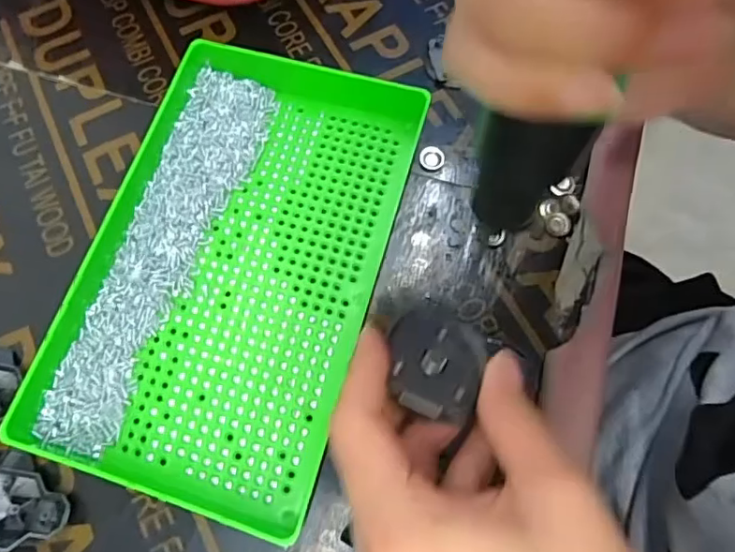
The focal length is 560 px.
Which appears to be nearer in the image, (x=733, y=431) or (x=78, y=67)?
(x=733, y=431)

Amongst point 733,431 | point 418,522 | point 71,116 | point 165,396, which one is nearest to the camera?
point 418,522

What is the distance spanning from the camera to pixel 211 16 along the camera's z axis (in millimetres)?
378

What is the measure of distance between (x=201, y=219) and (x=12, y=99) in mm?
174

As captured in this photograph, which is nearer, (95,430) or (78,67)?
(95,430)

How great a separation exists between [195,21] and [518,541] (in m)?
0.37

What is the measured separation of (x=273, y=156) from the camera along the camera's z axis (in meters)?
0.33

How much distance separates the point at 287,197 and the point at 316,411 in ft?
0.40

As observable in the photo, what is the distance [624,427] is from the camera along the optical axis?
0.35 m

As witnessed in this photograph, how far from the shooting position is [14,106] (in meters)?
0.35

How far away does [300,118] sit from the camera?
1.113 ft

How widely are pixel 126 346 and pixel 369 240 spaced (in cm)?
14.3

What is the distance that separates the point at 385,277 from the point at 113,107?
0.21 metres

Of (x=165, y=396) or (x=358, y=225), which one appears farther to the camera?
(x=358, y=225)

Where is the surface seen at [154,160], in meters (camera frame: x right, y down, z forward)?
(-0.126, -0.068, 0.317)

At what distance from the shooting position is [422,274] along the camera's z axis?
32.3cm

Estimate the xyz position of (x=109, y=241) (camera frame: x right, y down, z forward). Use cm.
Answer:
(-14.5, -1.9, 29.9)

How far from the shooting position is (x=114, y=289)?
29.2 centimetres

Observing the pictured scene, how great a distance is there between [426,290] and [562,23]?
8.21 inches

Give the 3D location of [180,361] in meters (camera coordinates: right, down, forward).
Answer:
(-0.100, 0.045, 0.288)

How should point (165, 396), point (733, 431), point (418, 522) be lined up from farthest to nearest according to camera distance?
1. point (165, 396)
2. point (733, 431)
3. point (418, 522)

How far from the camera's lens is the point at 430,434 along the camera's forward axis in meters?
0.23

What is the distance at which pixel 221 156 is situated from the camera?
32.1 centimetres
